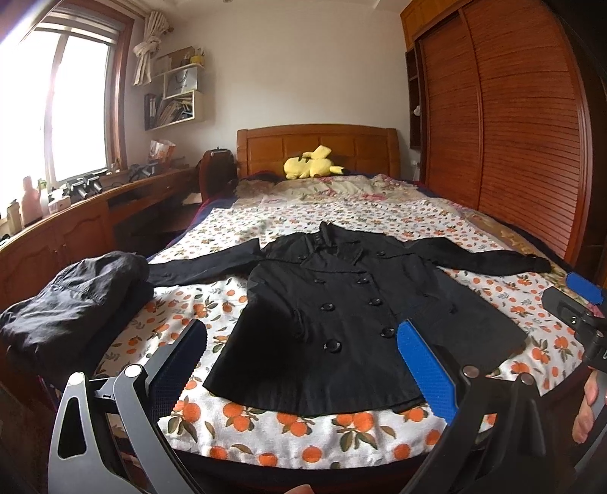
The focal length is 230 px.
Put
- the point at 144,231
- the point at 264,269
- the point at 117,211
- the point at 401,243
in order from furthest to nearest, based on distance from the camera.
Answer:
the point at 144,231, the point at 117,211, the point at 401,243, the point at 264,269

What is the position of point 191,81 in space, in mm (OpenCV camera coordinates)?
(-1051, -1639, 1552)

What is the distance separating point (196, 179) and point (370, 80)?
1.98 metres

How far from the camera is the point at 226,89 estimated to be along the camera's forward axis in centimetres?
178.4

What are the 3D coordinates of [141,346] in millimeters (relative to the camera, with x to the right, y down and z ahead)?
(-299, 169, 332)

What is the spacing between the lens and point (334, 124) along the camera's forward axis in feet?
6.33

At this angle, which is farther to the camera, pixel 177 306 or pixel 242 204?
pixel 242 204

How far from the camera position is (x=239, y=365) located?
0.28 metres

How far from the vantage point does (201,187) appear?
134.5cm

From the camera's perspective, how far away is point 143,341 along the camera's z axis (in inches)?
13.69

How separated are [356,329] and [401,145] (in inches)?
88.76

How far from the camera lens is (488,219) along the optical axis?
2.642 feet

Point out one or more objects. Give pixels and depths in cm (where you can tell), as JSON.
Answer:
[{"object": "black double-breasted coat", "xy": [342, 315], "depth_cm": 42.1}, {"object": "bed", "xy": [235, 304], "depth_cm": 48.8}, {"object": "wooden desk", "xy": [76, 228]}, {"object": "yellow plush toy", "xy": [313, 163], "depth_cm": 183.7}, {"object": "slatted wardrobe", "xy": [512, 133]}]

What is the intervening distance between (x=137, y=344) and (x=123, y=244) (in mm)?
1092

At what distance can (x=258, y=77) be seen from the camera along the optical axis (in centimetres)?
175.4

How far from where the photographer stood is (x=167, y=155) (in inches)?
67.57

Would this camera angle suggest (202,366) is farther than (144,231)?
No

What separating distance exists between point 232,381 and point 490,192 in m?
1.40
